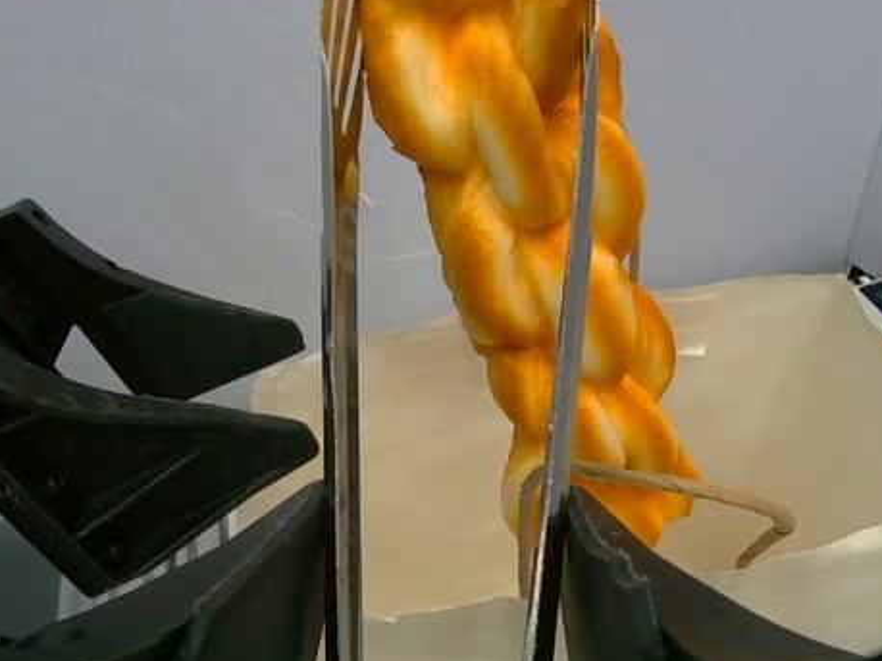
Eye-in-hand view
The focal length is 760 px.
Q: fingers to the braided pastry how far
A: About 9.7 centimeters from the braided pastry.
